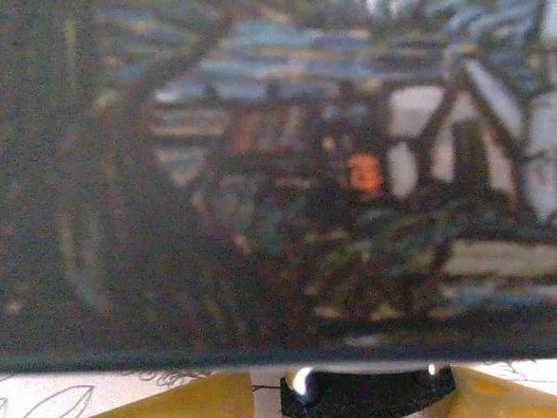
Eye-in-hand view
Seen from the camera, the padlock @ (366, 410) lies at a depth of 7.2 cm.
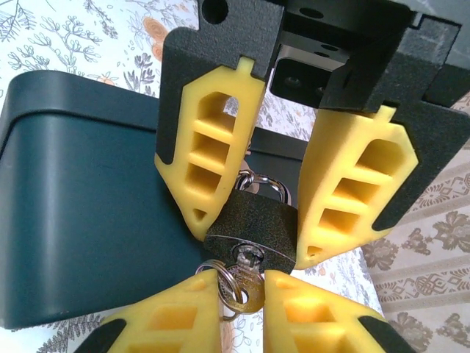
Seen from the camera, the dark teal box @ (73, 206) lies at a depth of 8.6 cm.
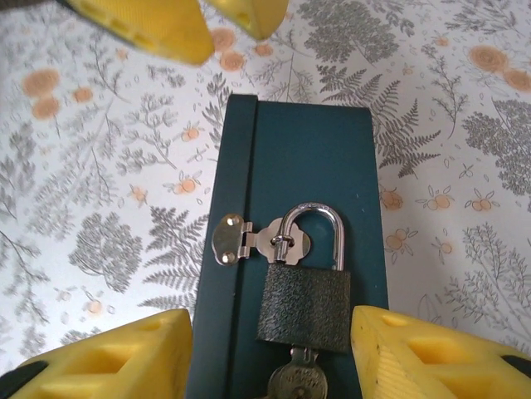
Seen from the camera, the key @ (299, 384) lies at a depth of 10.6 cm.
